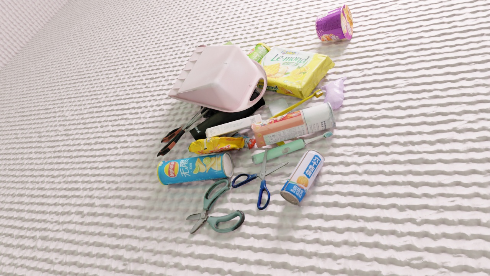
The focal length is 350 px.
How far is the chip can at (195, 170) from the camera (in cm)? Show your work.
Edge pixels: (156, 173), (233, 164)
Actual size parallel to the image plane ≈ 21.6 cm
Apparent size = √((233 − 156)² + (173 − 164)²) = 78 px
Depth = focal length × actual size / apparent size = 350 × 21.6 / 78 = 96.9 cm
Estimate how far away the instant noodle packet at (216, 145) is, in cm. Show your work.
Edge pixels: (188, 148), (244, 141)
Actual size parallel to the image plane ≈ 15.6 cm
Apparent size = √((244 − 188)² + (148 − 141)²) = 56 px
Depth = focal length × actual size / apparent size = 350 × 15.6 / 56 = 97.5 cm
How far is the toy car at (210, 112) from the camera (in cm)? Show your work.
Edge pixels: (201, 107), (219, 111)
Actual size parallel to the image plane ≈ 6.2 cm
Apparent size = √((219 − 201)² + (111 − 107)²) = 18 px
Depth = focal length × actual size / apparent size = 350 × 6.2 / 18 = 120.6 cm
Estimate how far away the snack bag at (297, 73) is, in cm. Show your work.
Edge pixels: (259, 62), (326, 74)
Actual size parallel to the image plane ≈ 21.3 cm
Apparent size = √((326 − 259)² + (74 − 62)²) = 68 px
Depth = focal length × actual size / apparent size = 350 × 21.3 / 68 = 109.6 cm
